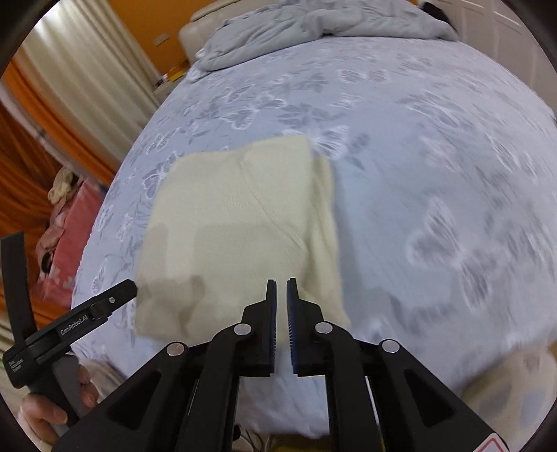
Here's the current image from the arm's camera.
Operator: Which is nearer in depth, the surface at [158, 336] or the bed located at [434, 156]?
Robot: the surface at [158, 336]
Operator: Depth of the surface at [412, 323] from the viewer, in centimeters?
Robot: 16.3 cm
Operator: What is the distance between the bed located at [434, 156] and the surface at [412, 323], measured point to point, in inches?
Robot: 8.9 in
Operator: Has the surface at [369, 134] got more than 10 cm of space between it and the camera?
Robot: yes
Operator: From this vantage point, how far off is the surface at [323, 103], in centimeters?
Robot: 36.7 cm
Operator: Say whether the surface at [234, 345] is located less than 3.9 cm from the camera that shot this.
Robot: no
